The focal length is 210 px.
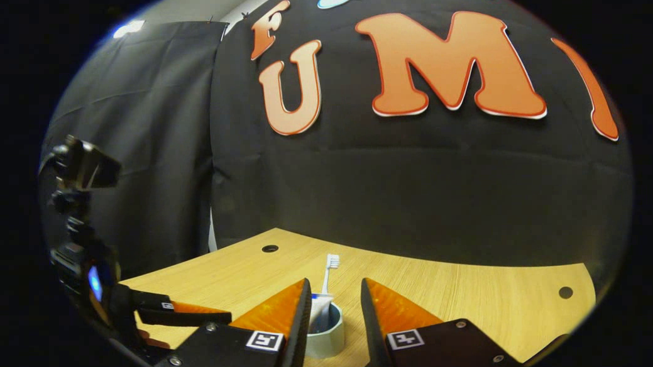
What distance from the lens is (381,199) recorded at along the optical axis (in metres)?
0.452

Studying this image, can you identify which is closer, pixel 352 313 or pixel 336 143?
pixel 352 313

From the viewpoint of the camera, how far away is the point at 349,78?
410 mm

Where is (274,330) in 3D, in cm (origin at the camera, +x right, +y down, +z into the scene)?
(-2.8, 8.6, 7.4)

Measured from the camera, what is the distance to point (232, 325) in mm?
70

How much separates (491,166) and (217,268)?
69.2 cm

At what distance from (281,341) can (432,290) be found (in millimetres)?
371

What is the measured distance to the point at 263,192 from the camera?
714 mm

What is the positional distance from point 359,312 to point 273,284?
20.7 centimetres

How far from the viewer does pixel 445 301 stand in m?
0.262

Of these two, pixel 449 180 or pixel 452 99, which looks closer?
pixel 452 99

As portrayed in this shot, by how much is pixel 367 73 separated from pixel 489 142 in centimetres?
29.9

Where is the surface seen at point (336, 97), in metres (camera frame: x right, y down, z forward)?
(0.023, -0.239, 0.447)

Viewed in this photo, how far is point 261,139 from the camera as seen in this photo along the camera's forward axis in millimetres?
673

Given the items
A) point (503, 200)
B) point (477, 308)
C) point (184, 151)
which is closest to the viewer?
point (477, 308)

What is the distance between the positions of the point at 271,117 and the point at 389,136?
403 mm

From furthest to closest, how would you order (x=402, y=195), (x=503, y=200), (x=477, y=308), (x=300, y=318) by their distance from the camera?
(x=402, y=195) → (x=503, y=200) → (x=477, y=308) → (x=300, y=318)

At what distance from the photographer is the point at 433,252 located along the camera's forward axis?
401mm

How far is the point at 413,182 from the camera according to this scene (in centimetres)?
39.2

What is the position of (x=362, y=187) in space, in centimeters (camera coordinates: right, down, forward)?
(8.7, 1.1, 47.4)

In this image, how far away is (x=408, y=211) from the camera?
16.43 inches

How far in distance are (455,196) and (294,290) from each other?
1.179 ft

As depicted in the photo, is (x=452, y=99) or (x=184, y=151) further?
(x=184, y=151)
